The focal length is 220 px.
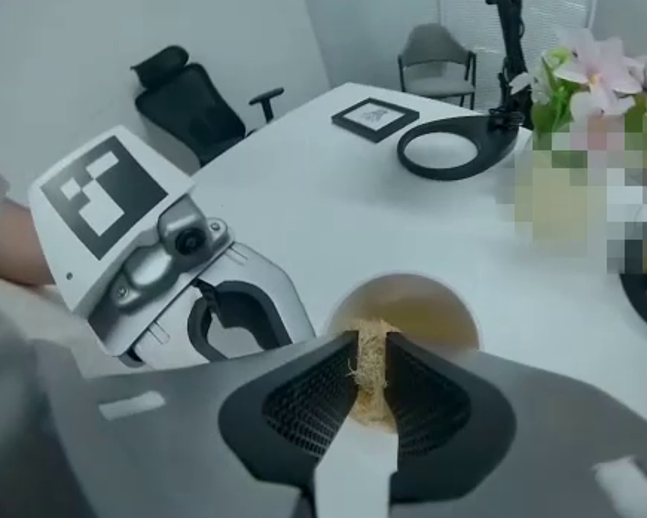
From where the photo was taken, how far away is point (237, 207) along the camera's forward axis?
0.38 m

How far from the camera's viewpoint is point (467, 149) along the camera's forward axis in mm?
266

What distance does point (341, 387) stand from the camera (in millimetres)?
103

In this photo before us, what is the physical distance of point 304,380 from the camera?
0.246 ft

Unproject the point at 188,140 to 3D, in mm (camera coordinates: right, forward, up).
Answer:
(-756, 1065, 594)

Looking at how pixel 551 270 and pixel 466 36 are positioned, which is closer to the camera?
pixel 551 270

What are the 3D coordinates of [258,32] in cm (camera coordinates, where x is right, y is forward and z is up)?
(-58.5, 116.7, 159.0)

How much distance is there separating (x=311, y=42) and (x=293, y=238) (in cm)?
219.0

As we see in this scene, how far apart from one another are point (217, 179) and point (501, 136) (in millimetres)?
547

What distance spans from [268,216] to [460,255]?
266 mm

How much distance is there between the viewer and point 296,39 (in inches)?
54.26

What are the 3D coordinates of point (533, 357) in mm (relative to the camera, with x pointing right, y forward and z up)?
(167, 133, -92)

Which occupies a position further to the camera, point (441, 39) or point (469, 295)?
point (441, 39)

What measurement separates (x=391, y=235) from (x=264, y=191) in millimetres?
239

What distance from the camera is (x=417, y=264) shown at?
216mm

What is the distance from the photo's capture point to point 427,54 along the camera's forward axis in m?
1.00

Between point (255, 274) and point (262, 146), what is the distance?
43.1 cm

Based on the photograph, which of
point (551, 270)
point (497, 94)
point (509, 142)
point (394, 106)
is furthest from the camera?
point (497, 94)

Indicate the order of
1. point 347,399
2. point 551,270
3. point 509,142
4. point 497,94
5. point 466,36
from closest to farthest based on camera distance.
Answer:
point 347,399 → point 551,270 → point 509,142 → point 466,36 → point 497,94

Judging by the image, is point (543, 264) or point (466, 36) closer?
point (543, 264)

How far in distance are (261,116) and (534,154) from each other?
1.87 metres

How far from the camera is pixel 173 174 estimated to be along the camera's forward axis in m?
0.12

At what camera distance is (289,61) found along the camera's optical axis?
4.794 ft
